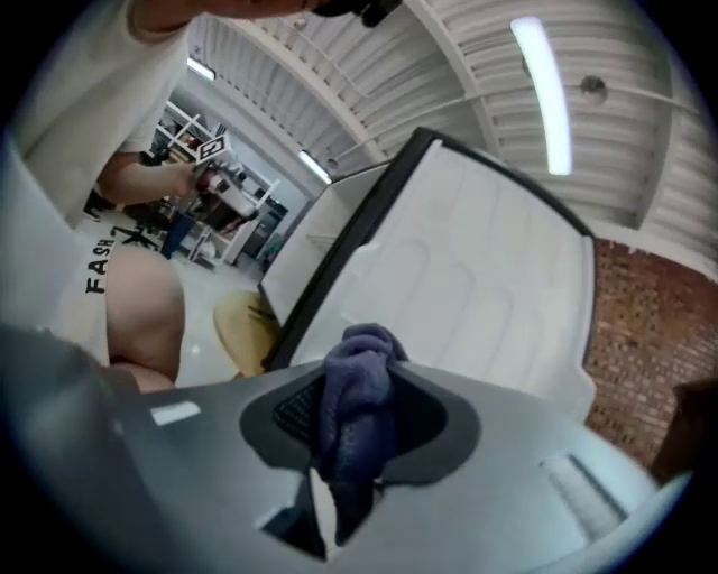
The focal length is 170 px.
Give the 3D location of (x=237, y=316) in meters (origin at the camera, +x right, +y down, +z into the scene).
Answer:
(-0.266, 0.079, 0.312)

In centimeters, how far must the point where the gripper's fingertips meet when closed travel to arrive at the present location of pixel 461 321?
13.5

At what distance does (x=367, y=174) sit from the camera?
406mm

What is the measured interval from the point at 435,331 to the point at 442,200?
168 mm

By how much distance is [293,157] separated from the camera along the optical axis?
299.1cm

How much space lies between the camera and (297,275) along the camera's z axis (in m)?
0.565

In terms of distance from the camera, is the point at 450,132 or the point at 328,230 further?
the point at 450,132

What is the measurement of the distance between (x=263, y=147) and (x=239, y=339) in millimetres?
4124

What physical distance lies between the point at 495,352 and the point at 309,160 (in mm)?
3270

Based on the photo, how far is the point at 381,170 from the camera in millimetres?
370

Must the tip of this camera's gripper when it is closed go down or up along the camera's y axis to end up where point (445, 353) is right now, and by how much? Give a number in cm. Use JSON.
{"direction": "down", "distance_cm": 2.7}

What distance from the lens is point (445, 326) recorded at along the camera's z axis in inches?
6.71

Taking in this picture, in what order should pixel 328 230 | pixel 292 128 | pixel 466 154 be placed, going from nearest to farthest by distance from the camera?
1. pixel 466 154
2. pixel 328 230
3. pixel 292 128

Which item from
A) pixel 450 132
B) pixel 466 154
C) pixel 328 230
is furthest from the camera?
pixel 450 132

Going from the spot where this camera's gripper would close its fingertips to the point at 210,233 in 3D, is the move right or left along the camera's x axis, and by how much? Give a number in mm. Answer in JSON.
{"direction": "left", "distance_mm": 2519}

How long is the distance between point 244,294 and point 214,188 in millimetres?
342

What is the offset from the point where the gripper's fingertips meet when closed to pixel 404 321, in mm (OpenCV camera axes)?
(54, -8, 70)

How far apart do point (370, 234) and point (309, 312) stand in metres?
0.109

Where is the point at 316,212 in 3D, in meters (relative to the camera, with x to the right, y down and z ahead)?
(-0.152, -0.233, 0.551)

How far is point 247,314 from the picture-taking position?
0.352 metres

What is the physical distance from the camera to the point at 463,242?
7.42 inches

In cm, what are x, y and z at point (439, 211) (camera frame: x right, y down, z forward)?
(10.1, -8.9, 19.9)

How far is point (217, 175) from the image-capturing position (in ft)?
0.683

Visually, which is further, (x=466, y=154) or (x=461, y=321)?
(x=466, y=154)

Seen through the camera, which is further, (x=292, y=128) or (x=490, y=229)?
(x=292, y=128)

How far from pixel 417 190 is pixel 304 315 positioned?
21.0 centimetres

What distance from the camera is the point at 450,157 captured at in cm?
21.7
